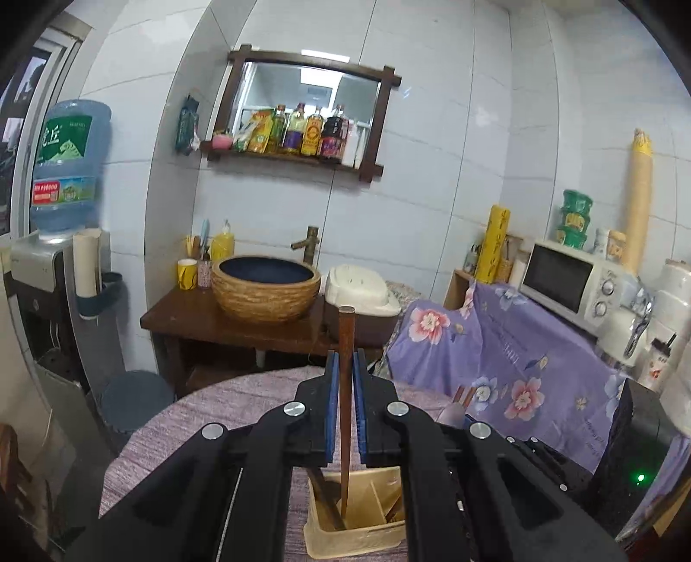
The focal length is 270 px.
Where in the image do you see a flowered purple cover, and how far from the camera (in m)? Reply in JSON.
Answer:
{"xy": [510, 346], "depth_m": 0.848}

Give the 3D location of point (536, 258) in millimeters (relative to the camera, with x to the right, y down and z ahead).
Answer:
(777, -128, 872)

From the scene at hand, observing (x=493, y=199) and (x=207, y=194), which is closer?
(x=207, y=194)

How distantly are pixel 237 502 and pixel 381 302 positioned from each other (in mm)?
727

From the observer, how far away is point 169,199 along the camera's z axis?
2.452ft

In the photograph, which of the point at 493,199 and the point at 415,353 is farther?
the point at 493,199

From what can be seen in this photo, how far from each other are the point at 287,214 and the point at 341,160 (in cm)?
32.5

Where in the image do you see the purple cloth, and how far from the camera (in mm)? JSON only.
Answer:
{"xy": [207, 415], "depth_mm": 415}

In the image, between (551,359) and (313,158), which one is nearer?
(551,359)

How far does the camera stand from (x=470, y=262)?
48.85 inches

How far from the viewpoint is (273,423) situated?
0.070 m

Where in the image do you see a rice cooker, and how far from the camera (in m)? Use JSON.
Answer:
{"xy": [360, 287], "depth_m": 0.746}

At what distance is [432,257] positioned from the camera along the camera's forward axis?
4.149 feet

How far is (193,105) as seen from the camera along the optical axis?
25.60 inches

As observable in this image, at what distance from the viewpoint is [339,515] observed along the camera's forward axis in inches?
8.28

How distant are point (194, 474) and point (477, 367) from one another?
1.082 metres

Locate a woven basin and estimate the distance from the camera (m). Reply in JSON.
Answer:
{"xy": [265, 285], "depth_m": 0.735}

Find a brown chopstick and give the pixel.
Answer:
[345,415]

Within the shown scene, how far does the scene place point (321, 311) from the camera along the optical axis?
3.177ft

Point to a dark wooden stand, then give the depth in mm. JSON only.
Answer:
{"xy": [242, 324], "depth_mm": 777}

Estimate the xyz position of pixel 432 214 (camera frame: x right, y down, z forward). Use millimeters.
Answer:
(415, -362, 1188)

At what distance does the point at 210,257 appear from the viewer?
3.303 feet

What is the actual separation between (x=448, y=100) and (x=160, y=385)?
1.754 metres
